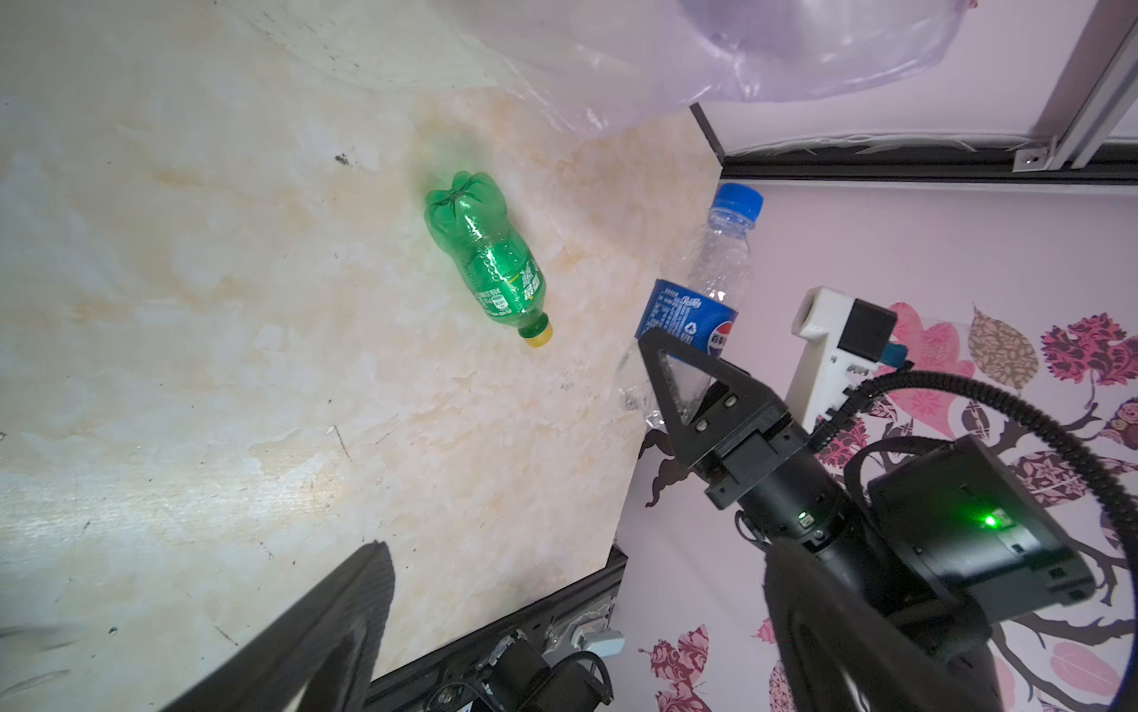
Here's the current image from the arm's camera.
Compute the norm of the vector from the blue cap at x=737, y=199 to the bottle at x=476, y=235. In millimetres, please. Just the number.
184

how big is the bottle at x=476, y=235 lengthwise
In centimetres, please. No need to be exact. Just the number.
16

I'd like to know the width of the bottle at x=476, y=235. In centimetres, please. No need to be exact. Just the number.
6

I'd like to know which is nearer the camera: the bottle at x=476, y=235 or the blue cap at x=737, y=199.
blue cap

